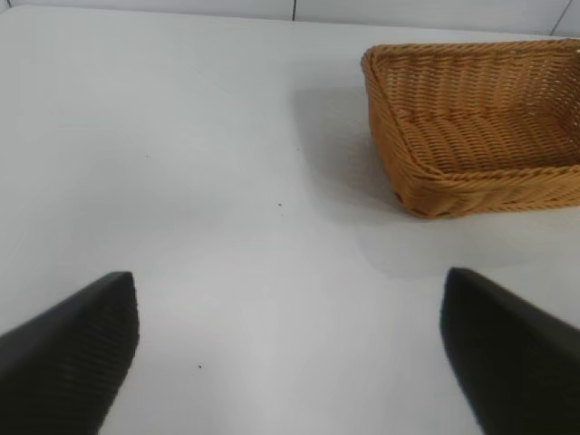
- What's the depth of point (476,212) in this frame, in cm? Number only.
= 42.8
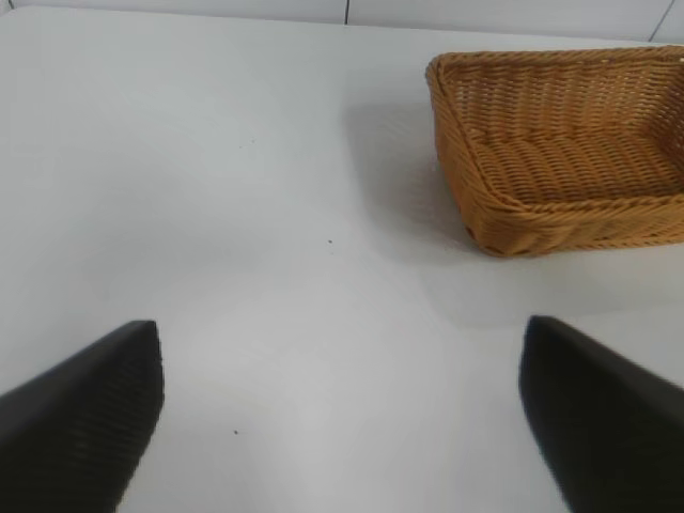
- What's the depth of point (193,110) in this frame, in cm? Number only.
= 54.0
